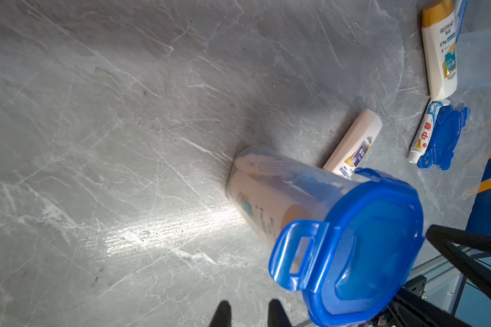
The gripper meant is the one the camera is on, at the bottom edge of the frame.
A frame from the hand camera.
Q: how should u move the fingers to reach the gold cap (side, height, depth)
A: Your fingertips get to the gold cap if you move the hand 9.0 in right, 5.1 in up and 11.1 in forward.
